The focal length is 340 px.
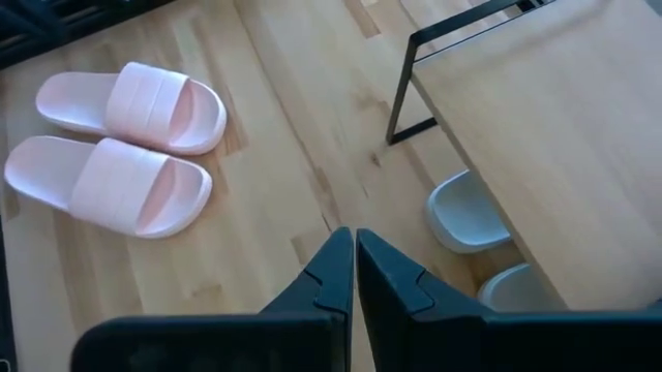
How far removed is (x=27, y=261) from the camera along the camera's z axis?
1.292ft

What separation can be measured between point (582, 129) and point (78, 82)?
557 millimetres

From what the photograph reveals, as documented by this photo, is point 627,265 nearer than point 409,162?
Yes

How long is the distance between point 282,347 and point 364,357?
13.50 inches

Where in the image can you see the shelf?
(560, 123)

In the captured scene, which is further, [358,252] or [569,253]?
[569,253]

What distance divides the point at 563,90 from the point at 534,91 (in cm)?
2.1

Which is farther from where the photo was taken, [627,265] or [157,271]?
[157,271]

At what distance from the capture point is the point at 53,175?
0.396m

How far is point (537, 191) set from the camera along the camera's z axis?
23.1 cm

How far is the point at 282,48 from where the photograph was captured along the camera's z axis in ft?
1.525

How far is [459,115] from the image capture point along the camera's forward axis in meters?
0.253

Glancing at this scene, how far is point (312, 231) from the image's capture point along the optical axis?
38.1cm

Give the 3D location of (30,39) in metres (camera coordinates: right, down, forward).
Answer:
(-0.435, -0.211, 0.487)

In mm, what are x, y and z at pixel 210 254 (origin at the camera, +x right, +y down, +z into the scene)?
(-134, 79, 380)

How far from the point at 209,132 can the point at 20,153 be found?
0.753 ft

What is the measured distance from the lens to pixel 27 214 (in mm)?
413

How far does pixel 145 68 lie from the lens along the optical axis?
404 mm
